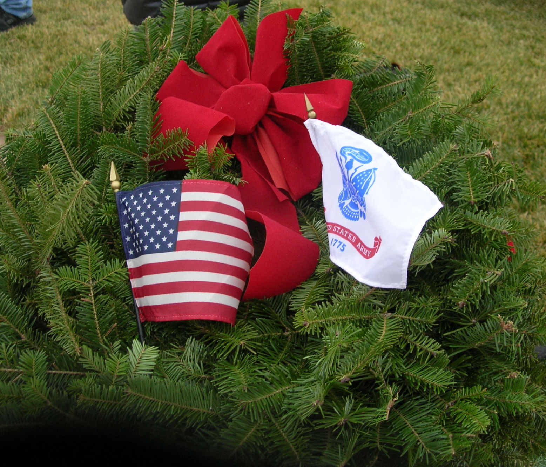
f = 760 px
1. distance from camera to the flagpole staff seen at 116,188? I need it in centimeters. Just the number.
56.3
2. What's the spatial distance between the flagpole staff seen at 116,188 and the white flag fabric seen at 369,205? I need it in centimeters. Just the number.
18.7
